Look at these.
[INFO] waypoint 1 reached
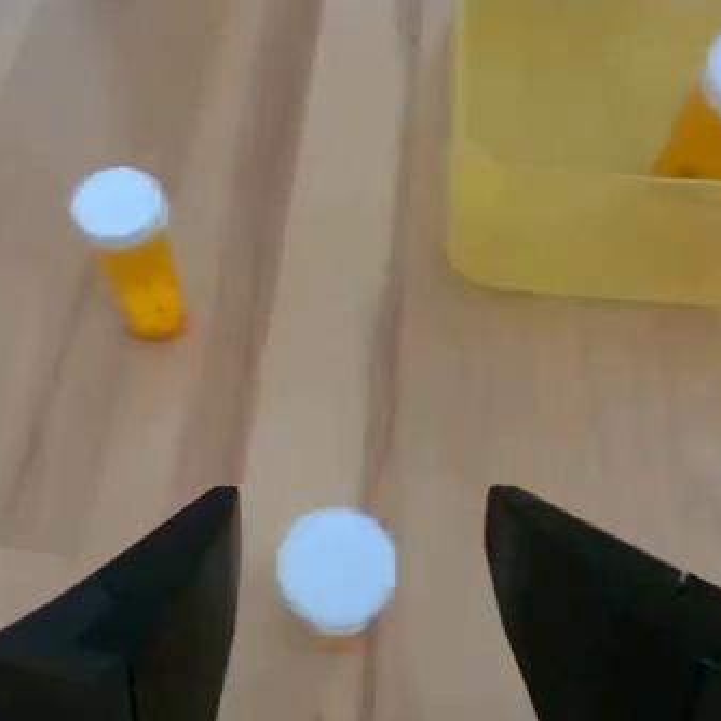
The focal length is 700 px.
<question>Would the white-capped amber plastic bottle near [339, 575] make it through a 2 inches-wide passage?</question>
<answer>Yes.</answer>
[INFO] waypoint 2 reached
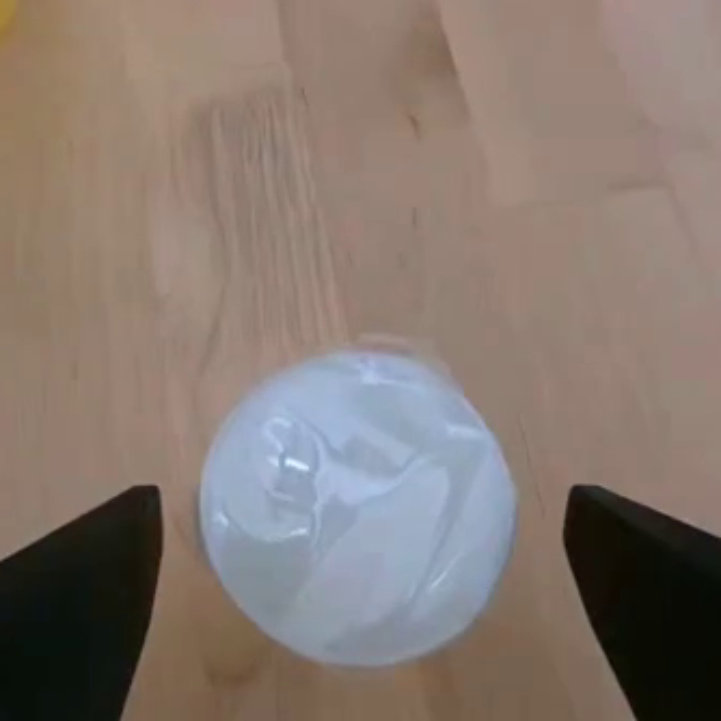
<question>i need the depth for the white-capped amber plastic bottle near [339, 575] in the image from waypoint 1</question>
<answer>About 6.0 inches.</answer>
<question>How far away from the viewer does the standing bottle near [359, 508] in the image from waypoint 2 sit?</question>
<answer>About 3.9 inches.</answer>
